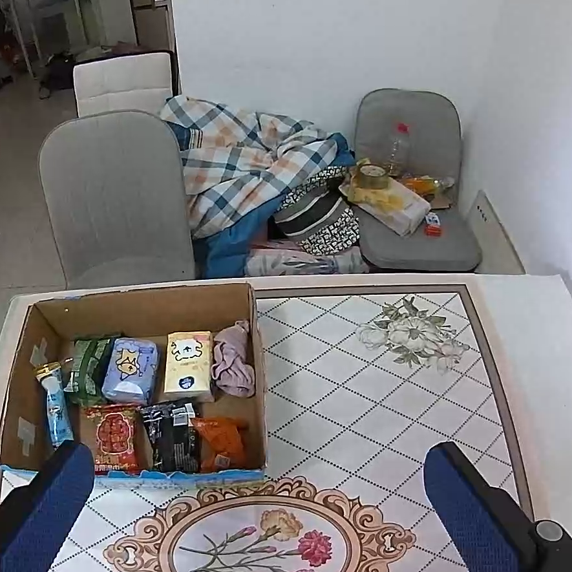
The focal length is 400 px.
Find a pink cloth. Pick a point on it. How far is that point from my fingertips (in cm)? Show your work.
Where the fingertips would meet: at (259, 440), depth ≈ 12.9 cm
Pink cloth: at (234, 357), depth ≈ 52.5 cm
Forward = object depth - fingertip depth = 52.5 - 12.9 = 39.6 cm
Right of the fingertips ≈ -3.0 cm
Down from the fingertips ≈ 0.0 cm
Straight-line distance = √(forward² + right² + down²) = √(39.6² + (-3.0)² + 0.0²) = 39.7 cm
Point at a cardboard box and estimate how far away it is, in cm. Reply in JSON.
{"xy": [137, 302], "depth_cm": 53.7}
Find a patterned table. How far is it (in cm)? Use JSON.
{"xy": [377, 408], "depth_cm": 54.1}
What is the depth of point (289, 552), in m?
0.438
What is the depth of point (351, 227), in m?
1.149
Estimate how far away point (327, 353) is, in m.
0.591
